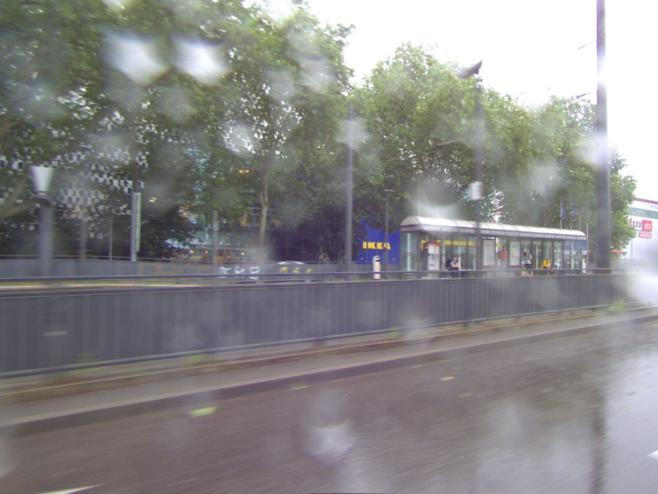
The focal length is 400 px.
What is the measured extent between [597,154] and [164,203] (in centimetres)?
3494

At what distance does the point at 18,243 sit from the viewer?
105 ft

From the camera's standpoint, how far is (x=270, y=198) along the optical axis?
121 feet

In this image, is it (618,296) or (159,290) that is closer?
(618,296)

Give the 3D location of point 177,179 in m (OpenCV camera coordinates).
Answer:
(-14.34, -6.15, 39.14)

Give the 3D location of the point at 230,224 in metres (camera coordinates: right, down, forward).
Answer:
(-10.61, -2.33, 44.45)

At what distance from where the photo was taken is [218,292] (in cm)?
1421

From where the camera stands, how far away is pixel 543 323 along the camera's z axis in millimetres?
7321

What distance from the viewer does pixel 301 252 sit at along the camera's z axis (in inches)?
2376

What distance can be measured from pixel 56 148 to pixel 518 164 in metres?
32.5

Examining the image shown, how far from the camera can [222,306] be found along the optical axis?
4821 millimetres

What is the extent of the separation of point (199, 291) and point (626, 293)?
12.5 metres

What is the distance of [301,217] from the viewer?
43477 millimetres

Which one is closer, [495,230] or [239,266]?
[239,266]

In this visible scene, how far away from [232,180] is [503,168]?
72.6ft

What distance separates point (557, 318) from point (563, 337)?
3.71 feet

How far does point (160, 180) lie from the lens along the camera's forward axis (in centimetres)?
4290

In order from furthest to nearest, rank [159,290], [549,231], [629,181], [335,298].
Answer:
1. [629,181]
2. [549,231]
3. [159,290]
4. [335,298]

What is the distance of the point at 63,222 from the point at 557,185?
50596mm

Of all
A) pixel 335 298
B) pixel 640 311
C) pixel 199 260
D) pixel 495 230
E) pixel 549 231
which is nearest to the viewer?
pixel 335 298

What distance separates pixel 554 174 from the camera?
4499 centimetres

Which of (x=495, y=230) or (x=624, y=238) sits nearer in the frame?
(x=495, y=230)

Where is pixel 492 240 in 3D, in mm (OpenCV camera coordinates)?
(10864, -423, 26459)
